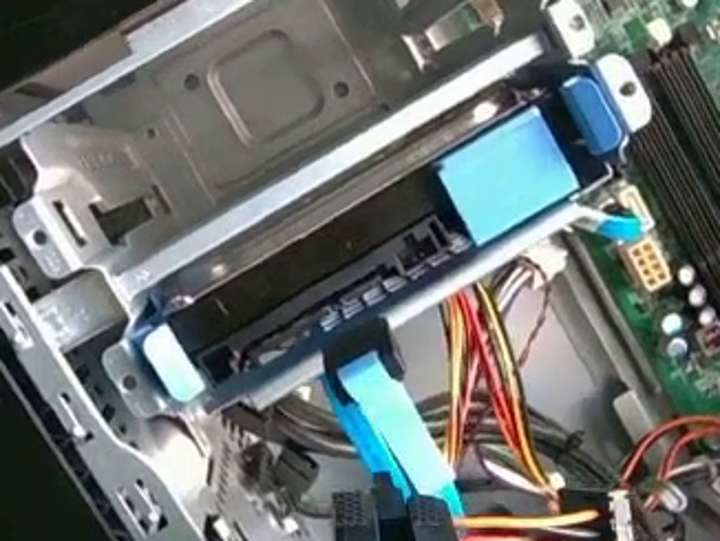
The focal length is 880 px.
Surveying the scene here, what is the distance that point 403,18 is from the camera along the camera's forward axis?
322 millimetres

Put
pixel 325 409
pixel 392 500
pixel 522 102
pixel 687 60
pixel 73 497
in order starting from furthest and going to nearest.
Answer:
pixel 687 60
pixel 325 409
pixel 522 102
pixel 73 497
pixel 392 500

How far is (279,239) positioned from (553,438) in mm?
157

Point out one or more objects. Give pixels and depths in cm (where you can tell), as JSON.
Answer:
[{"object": "blue cable", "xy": [380, 429]}, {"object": "disk", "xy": [380, 219], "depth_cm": 19.6}]

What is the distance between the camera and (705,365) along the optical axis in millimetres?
360

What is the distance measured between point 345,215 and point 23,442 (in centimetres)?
8.2

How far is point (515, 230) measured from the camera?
20.6cm

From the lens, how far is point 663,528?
1.101 feet

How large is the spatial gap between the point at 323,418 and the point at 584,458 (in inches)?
3.65

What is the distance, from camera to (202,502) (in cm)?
24.3

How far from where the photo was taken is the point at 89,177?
22.5 centimetres

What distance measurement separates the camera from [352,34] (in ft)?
1.116

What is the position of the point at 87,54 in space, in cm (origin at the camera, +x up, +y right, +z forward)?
(4.3, -5.4, 16.9)

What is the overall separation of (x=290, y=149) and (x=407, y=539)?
221 mm

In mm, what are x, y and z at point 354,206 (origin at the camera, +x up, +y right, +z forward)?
(15, -1, 195)

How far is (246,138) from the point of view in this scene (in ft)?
1.123

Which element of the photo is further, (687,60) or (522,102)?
(687,60)

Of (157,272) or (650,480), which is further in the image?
(650,480)
